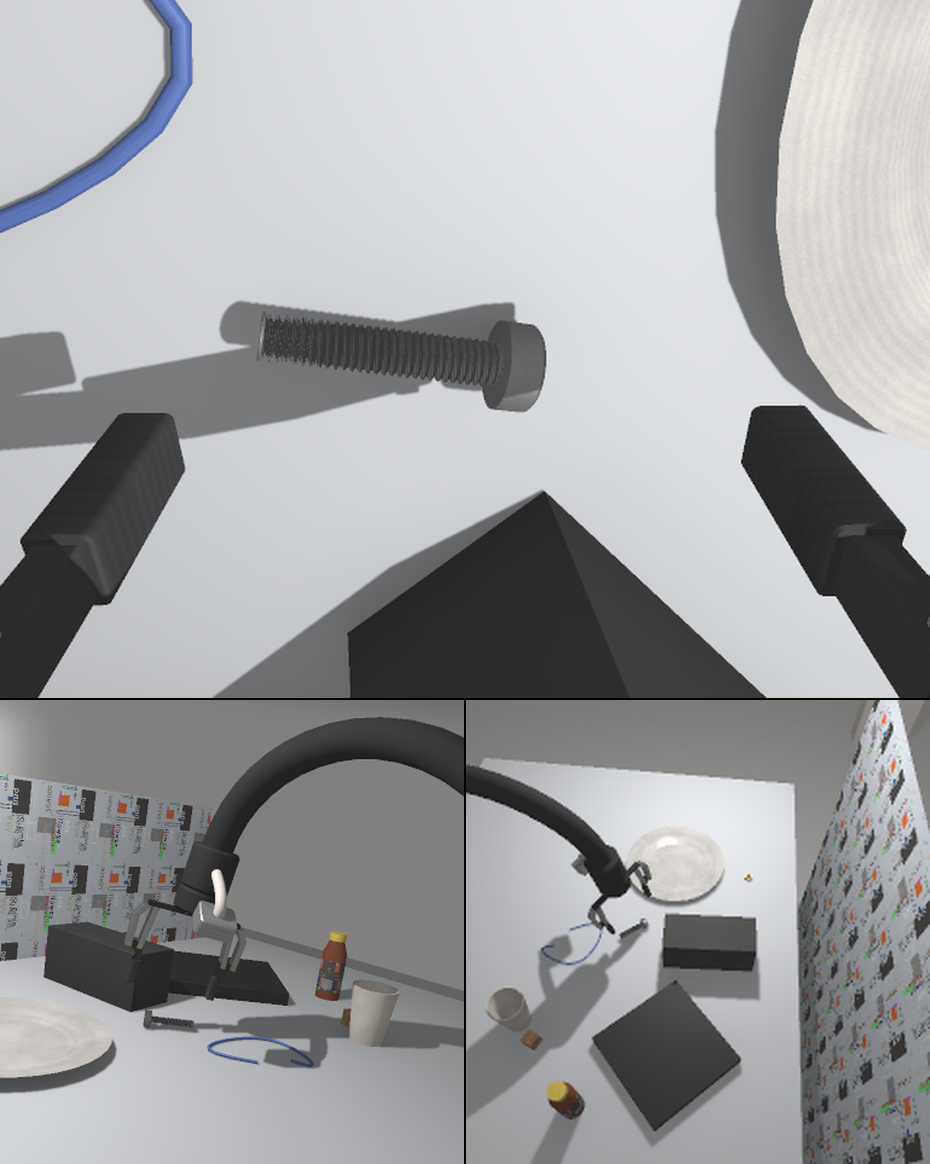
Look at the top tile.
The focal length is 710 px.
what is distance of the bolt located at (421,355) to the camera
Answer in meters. About 0.171 m
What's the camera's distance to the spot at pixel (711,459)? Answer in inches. About 9.0 in
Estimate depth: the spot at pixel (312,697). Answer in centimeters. About 25.1 cm
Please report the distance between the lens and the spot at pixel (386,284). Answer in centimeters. About 17.7 cm
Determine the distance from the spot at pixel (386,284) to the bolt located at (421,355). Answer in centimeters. About 2.1 cm
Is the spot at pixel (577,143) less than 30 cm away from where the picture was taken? Yep
